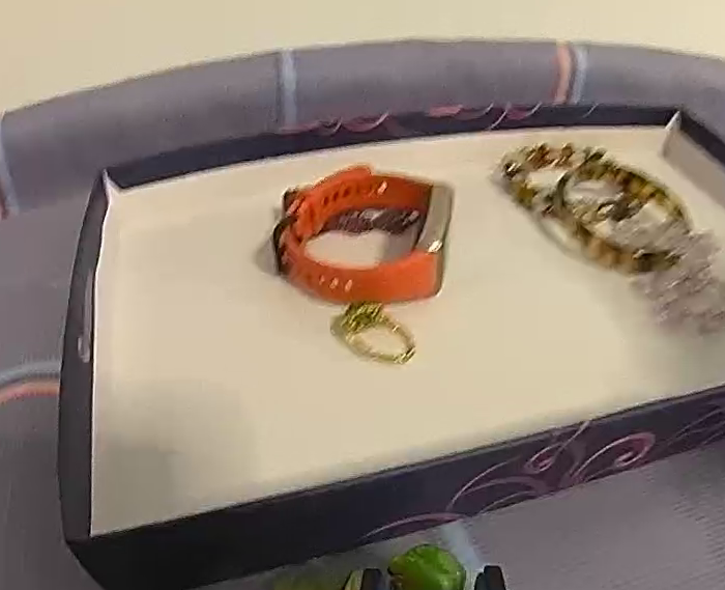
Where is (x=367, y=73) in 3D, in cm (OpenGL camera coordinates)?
(0.0, 12.4, -34.0)

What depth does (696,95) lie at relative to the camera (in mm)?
382

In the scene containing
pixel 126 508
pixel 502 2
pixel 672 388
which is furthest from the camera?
pixel 502 2

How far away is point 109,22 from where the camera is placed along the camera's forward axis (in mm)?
306

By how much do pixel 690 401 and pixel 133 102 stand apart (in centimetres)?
29.9

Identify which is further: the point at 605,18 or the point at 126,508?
the point at 605,18

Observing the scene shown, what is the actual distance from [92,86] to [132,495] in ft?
0.827

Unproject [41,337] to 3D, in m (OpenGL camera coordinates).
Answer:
(-0.121, -0.011, -0.219)

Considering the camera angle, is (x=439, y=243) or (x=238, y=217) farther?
(x=238, y=217)

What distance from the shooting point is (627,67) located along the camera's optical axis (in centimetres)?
36.7

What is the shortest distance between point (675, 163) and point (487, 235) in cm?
14.6

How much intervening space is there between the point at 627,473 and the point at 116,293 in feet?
0.621

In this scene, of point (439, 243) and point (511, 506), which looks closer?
point (511, 506)

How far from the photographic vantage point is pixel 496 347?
8.09 inches

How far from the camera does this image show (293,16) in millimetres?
332

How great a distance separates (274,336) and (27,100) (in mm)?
231

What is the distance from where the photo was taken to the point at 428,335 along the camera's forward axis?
0.691 feet

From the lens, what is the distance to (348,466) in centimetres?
17.0

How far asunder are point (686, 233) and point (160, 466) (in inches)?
8.56

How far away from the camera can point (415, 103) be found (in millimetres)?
349

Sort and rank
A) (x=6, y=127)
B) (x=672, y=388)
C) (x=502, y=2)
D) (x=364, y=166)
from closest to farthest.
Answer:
1. (x=672, y=388)
2. (x=364, y=166)
3. (x=6, y=127)
4. (x=502, y=2)

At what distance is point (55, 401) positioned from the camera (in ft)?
0.633

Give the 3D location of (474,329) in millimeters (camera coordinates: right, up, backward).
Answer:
(38, -11, -213)
